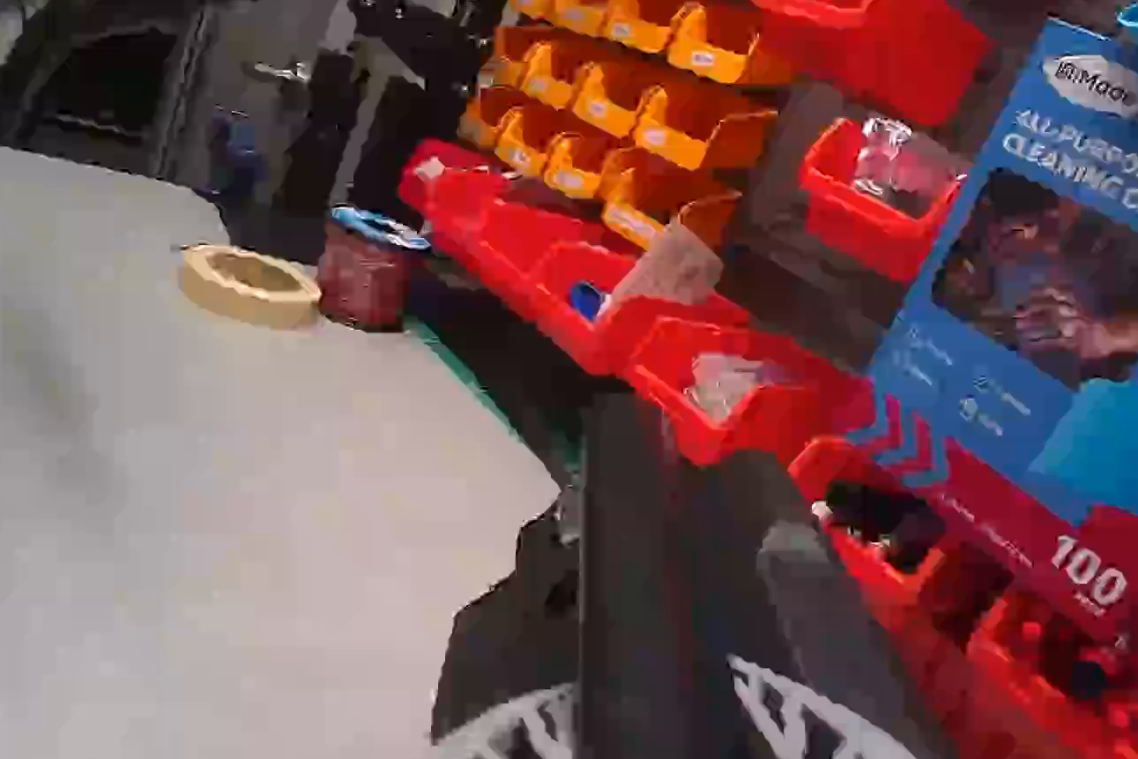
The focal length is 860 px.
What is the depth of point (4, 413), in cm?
42.7
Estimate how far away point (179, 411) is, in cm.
51.0
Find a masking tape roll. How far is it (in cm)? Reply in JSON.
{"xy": [234, 282], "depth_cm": 66.7}
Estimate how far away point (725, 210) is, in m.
0.76
